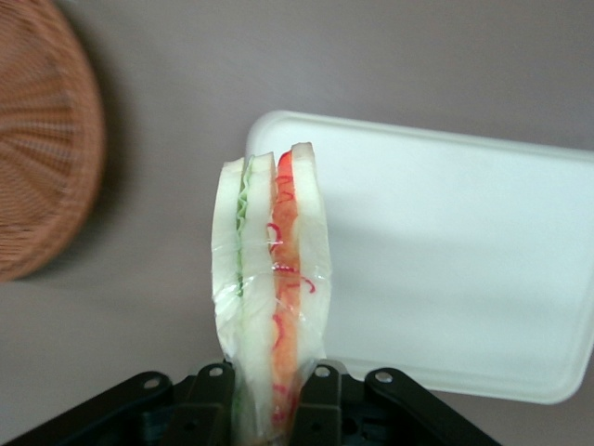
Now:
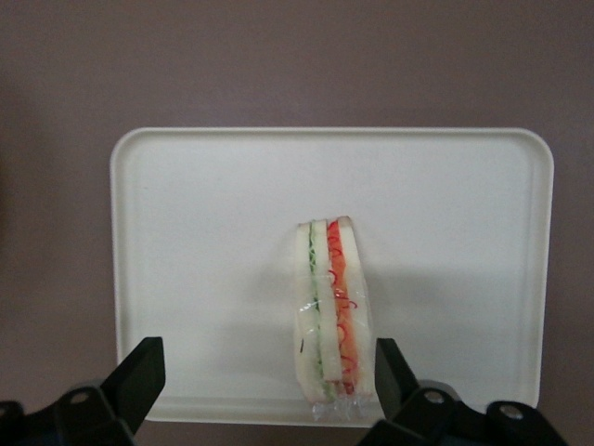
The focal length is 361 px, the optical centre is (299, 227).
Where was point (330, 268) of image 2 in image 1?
moved
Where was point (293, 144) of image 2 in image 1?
[419, 144]
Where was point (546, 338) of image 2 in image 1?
out of view
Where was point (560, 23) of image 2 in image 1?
out of view
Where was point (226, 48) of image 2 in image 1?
[373, 45]
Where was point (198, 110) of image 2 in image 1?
[336, 100]
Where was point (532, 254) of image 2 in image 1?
out of view
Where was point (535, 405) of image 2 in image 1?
[576, 387]
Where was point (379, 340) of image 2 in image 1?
on the gripper
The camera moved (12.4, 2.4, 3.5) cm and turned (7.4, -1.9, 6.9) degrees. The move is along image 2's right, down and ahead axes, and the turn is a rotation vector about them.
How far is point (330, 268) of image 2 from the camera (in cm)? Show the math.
Match in image 1: it moved, so can't triangulate
Estimated depth ≈ 27.8 cm
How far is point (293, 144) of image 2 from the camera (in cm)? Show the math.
Match in image 1: (419, 144)
Lens distortion: small
With the camera's turn undone = (419, 144) rotated by (-7.4, 1.9, -6.9) degrees = (421, 177)
Shift in x = 421 − 293 = 128 px
Pixels from centre = 421 − 299 = 122 px
Depth = (focal length × move right − pixels from centre × move ahead) ÷ shift = (361 × 12.4 − 122 × 3.5) ÷ 128 = (4476.4 − 427) ÷ 128 = 4049.4 ÷ 128 = 31.6 cm
